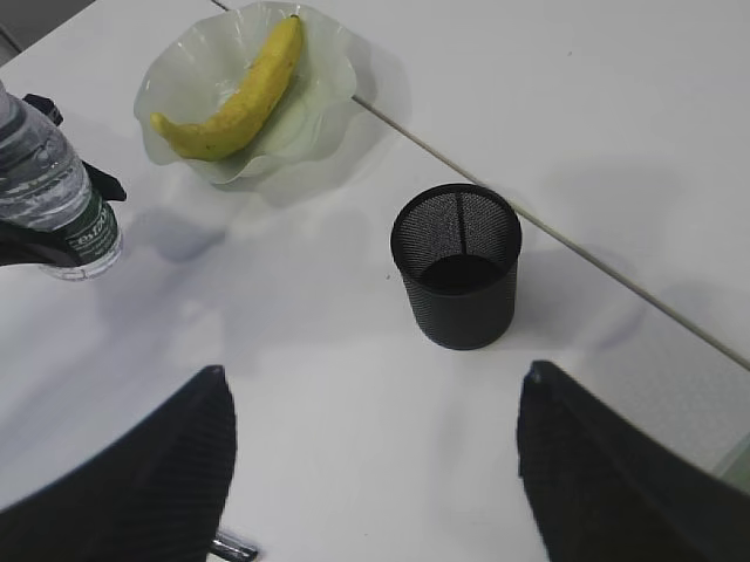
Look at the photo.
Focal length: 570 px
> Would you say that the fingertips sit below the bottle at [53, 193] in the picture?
yes
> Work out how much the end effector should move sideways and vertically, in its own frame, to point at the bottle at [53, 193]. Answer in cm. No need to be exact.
left: 19 / down: 4
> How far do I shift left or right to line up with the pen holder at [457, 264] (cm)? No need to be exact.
right: 7
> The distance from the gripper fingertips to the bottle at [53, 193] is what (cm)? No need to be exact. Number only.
31
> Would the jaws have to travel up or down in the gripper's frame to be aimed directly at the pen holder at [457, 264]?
down
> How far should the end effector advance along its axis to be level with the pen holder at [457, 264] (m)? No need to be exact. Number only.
0.32
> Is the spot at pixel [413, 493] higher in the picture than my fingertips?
no
